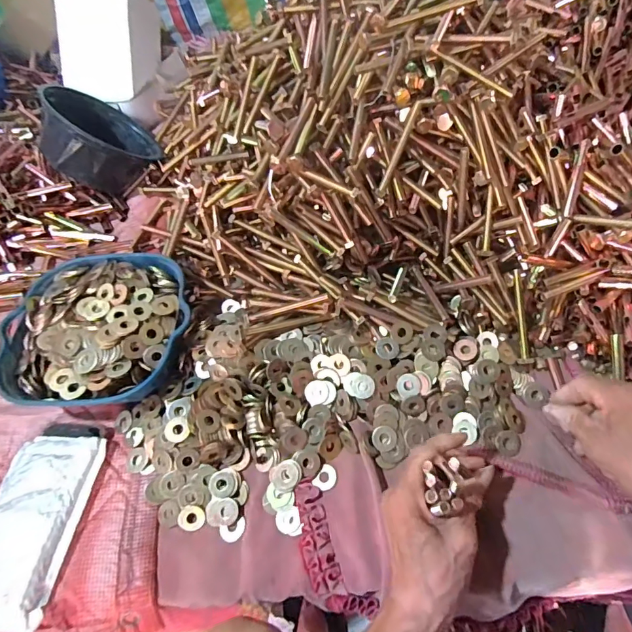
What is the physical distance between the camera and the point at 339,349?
0.480 meters

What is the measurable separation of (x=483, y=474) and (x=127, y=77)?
0.778 meters

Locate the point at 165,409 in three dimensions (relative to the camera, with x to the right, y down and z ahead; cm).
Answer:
(-15.3, 9.6, 48.7)

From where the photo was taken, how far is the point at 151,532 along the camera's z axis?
0.465 metres

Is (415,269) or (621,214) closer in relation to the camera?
(621,214)

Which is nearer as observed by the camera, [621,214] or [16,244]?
[621,214]

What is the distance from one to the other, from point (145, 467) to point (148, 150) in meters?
0.494

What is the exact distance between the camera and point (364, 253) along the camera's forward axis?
20.21 inches

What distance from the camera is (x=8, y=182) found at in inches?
26.11

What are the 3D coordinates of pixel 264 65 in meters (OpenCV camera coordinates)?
(-0.059, -0.304, 0.521)

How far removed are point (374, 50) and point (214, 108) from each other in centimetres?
25.2

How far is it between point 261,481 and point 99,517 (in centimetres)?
15.9

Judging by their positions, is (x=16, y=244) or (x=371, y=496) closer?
(x=371, y=496)

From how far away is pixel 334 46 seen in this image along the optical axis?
0.481 meters

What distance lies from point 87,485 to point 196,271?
25.8 centimetres

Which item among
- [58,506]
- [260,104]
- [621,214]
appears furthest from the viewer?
[260,104]

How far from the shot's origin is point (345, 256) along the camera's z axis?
0.522 m

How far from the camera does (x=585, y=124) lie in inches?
17.42

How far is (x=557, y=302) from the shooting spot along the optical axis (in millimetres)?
459

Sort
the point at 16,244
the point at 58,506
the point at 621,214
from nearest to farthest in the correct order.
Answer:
the point at 621,214, the point at 58,506, the point at 16,244

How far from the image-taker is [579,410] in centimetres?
38.8

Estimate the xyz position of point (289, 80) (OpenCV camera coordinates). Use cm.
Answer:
(-3.0, -29.0, 52.8)

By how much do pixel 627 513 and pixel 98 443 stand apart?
20.60 inches
